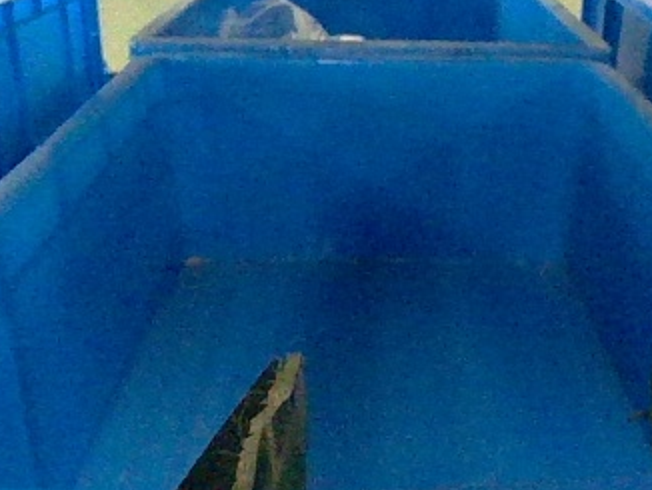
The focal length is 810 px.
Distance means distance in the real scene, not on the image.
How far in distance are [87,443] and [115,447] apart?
15mm

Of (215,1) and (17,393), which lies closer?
(17,393)

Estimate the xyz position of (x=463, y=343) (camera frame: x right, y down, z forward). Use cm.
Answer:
(8.8, 6.3, 51.6)

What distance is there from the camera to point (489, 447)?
0.44 metres

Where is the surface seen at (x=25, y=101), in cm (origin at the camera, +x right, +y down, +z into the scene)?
(-28.6, -13.9, 79.8)

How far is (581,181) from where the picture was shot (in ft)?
1.75

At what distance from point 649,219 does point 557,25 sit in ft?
1.02

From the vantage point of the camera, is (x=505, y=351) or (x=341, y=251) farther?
(x=341, y=251)

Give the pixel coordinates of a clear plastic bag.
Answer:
[273, 19]

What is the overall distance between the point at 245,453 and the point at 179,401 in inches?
16.38

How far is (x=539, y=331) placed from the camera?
0.52 metres

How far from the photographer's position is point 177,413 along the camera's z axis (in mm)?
467

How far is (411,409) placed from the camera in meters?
0.47

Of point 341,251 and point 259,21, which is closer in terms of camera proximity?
point 341,251

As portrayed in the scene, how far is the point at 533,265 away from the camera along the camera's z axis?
0.59 metres

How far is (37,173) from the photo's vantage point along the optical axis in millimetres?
363

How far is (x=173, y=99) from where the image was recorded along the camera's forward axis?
0.56 m

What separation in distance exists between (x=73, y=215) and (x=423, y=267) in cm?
27.3
